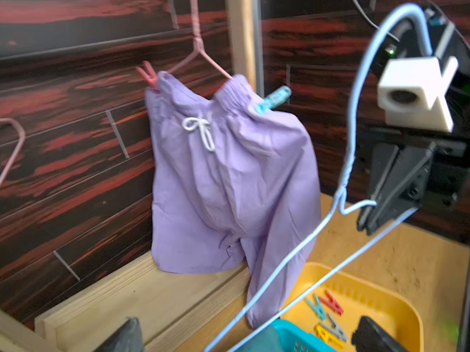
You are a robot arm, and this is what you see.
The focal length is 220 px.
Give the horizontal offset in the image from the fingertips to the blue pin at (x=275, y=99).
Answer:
Right: 45 mm
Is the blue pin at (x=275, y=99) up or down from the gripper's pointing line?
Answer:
Up
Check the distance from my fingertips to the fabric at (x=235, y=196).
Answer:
309 mm
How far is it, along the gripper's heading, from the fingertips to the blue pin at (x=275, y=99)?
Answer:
291 mm
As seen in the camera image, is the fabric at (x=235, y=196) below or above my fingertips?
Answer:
Above
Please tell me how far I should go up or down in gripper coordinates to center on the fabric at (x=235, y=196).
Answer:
Down: 85 mm
